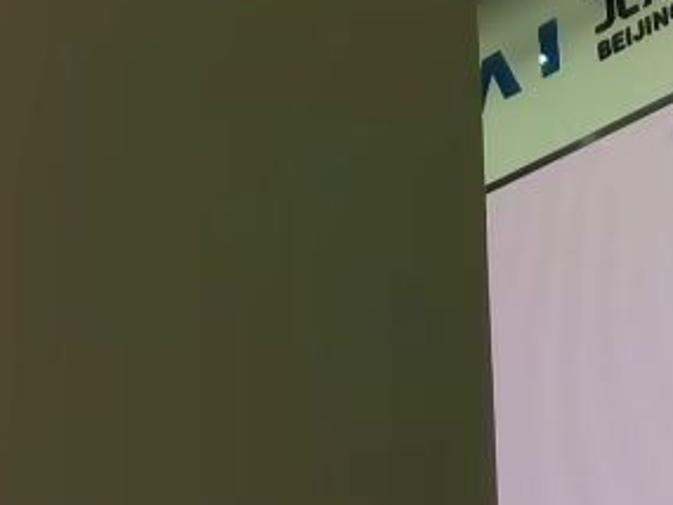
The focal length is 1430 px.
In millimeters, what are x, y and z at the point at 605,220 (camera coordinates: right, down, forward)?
(556, -64, 2930)

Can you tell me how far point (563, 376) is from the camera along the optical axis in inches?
114.11

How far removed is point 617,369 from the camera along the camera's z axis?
275.1cm

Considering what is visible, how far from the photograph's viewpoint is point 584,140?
3.05 metres

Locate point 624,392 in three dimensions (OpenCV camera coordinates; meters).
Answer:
(0.549, 0.271, 2.715)

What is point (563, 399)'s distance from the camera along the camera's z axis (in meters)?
2.87

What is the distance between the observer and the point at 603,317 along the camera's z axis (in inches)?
111.89

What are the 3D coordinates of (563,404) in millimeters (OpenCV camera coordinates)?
(454, 308, 2869)

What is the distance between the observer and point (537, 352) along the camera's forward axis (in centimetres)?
300.4

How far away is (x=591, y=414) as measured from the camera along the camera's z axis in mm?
2785

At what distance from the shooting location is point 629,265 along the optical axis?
2.81 metres

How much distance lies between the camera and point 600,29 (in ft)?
10.32
